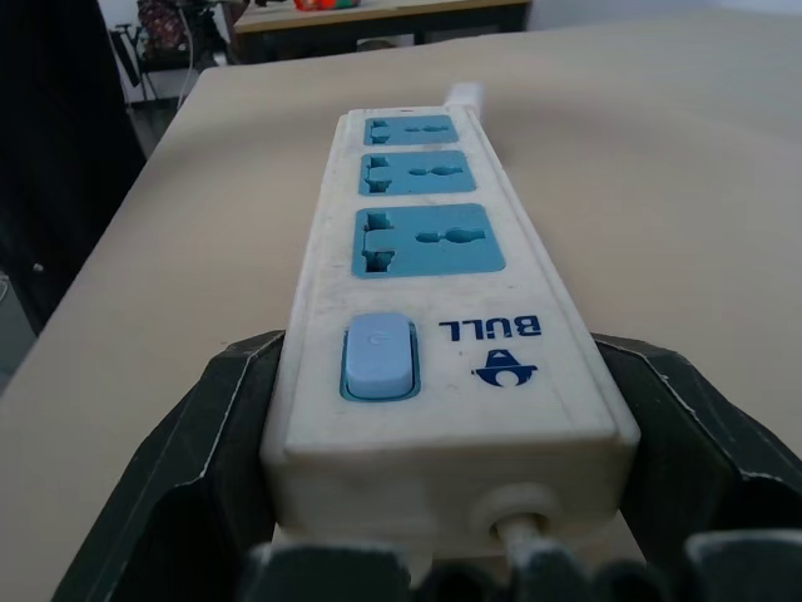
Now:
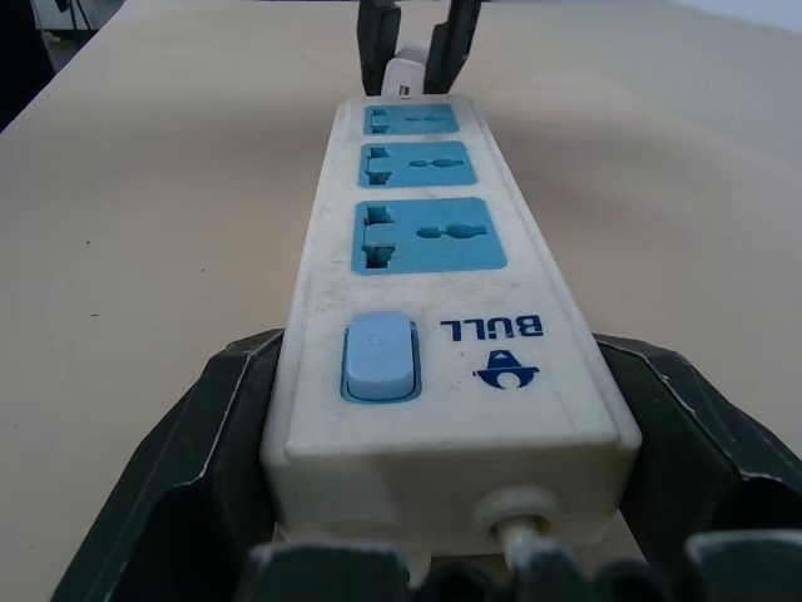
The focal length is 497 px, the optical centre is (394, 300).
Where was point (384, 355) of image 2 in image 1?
moved
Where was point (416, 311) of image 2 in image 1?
moved
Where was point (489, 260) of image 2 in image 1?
moved
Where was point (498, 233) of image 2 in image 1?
moved
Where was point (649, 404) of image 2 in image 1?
on the gripper
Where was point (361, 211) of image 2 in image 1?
moved
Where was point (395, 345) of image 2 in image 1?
moved
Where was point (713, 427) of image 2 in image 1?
on the gripper
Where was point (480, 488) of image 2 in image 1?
on the gripper
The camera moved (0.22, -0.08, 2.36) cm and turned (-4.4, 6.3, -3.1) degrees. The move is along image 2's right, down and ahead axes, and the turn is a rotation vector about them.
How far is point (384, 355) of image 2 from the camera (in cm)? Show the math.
Same point in image 1: it moved, so can't triangulate
Depth ≈ 7.5 cm
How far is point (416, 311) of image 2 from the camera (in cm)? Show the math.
Same point in image 1: it moved, so can't triangulate
Depth ≈ 8.7 cm
